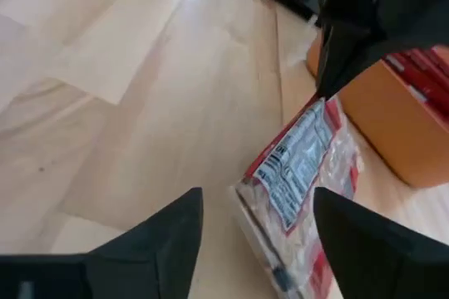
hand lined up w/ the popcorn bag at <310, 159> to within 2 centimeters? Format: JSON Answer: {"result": false}
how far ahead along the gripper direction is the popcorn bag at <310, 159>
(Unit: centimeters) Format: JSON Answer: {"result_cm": 7.1}
